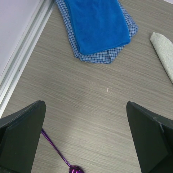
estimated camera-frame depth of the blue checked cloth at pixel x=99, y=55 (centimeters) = 41.3
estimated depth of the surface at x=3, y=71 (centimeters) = 39.7
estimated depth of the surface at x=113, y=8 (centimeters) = 41.3
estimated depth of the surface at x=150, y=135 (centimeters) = 9.3
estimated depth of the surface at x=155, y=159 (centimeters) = 8.7
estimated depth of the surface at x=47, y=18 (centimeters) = 43.4
